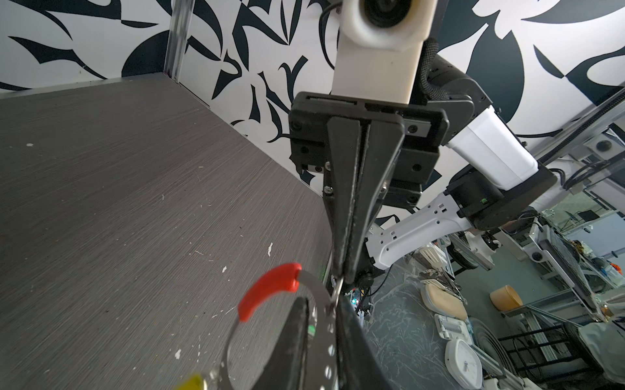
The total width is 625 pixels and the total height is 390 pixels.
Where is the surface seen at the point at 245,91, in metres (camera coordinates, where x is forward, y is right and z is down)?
(0.715, -0.245, -0.293)

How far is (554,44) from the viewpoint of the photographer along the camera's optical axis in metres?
0.480

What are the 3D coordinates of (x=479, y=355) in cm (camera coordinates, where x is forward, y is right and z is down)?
(65.4, 47.5, 47.4)

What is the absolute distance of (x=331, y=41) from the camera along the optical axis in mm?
586

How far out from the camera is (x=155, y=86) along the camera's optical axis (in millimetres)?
638

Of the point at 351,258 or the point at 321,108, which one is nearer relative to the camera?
the point at 351,258

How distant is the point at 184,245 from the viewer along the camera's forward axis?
0.419 meters

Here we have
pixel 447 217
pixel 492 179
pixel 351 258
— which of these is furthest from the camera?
pixel 447 217

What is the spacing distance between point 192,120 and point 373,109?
2.153 ft

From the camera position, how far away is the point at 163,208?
0.438 meters

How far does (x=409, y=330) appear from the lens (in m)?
0.600

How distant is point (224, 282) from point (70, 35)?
0.588m

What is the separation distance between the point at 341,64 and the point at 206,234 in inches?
17.34

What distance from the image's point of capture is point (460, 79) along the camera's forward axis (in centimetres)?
20.8

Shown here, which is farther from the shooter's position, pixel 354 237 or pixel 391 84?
pixel 391 84

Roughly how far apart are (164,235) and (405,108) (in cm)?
46.1

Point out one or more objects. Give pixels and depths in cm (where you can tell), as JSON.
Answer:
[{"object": "table", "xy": [118, 202], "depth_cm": 40.0}, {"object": "keyring", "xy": [317, 292]}]

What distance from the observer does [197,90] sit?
29.92 inches
